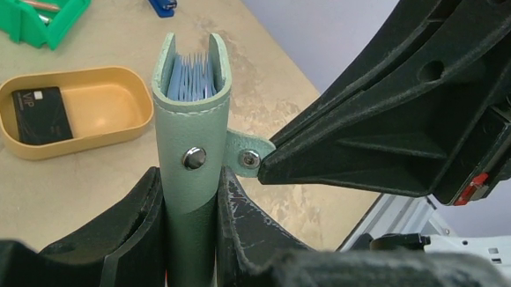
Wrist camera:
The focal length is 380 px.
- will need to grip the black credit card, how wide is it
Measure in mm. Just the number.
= 56
